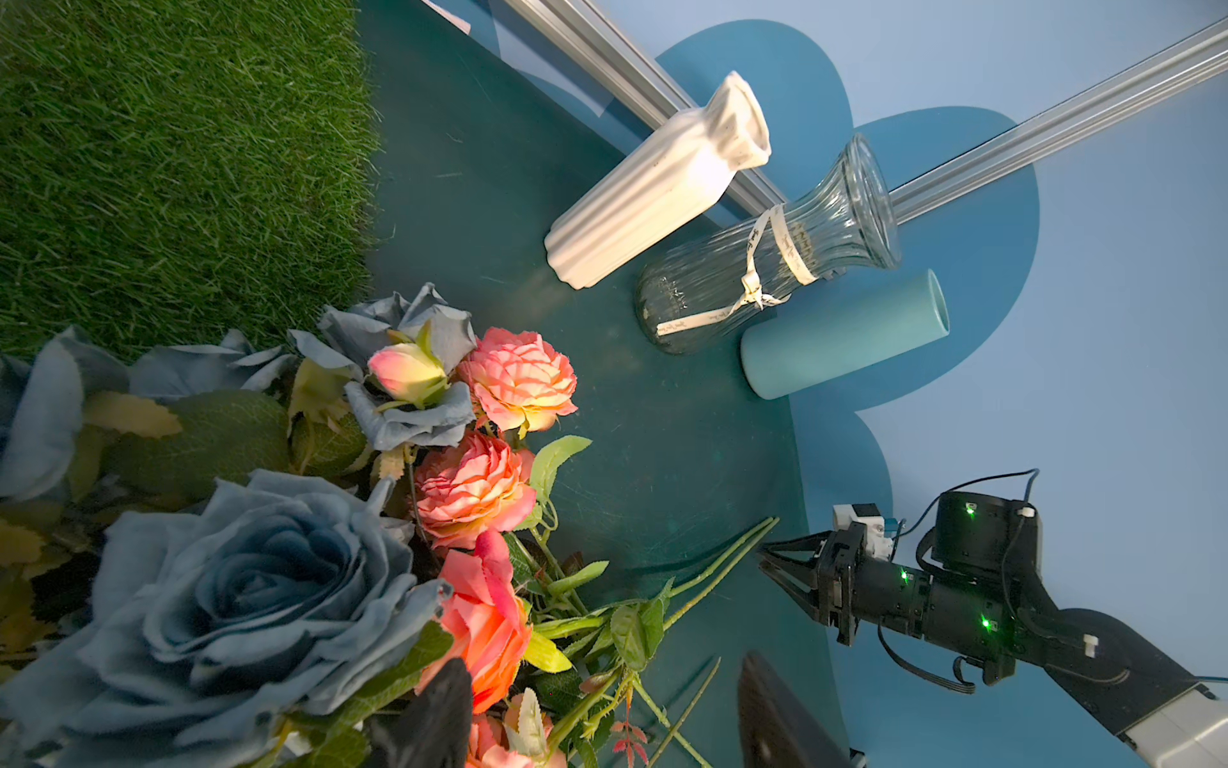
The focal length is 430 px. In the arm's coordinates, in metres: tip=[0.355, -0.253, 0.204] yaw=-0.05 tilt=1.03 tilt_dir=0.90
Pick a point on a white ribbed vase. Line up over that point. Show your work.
White ribbed vase: at (671, 180)
Spot straight below the gripper: (359, 607)
Gap right in the picture: about 0.109 m
Gap up in the picture: about 0.238 m
Picture right, in the arm's axes = (cos(yaw), sin(yaw)) = (cos(-0.05), sin(-0.05)) = (0.999, -0.050)
Picture up, in the arm's axes = (-sin(yaw), cos(yaw)) = (0.050, 0.999)
Move = gap right * picture right + gap up * picture up = 0.109 * (0.999, -0.050) + 0.238 * (0.050, 0.999) = (0.121, 0.232) m
Target = tip + move = (0.355, -0.253) + (0.121, 0.232) = (0.476, -0.021) m
Distance to move = sqrt(0.121^2 + 0.232^2) = 0.262 m
Lined up already (within 0.02 m)? 0.262 >= 0.02, so no
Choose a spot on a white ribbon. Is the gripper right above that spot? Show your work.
White ribbon: at (774, 217)
Spot straight below the gripper: (359, 607)
Gap right in the picture: about 0.222 m
Gap up in the picture: about 0.266 m
Picture right, in the arm's axes = (cos(yaw), sin(yaw)) = (cos(-0.05), sin(-0.05)) = (0.999, -0.050)
Picture up, in the arm's axes = (-sin(yaw), cos(yaw)) = (0.050, 0.999)
Move = gap right * picture right + gap up * picture up = 0.222 * (0.999, -0.050) + 0.266 * (0.050, 0.999) = (0.235, 0.255) m
Target = tip + move = (0.355, -0.253) + (0.235, 0.255) = (0.590, 0.002) m
Distance to move = sqrt(0.235^2 + 0.255^2) = 0.347 m
Lined up (within 0.02 m)? 0.347 >= 0.02, so no
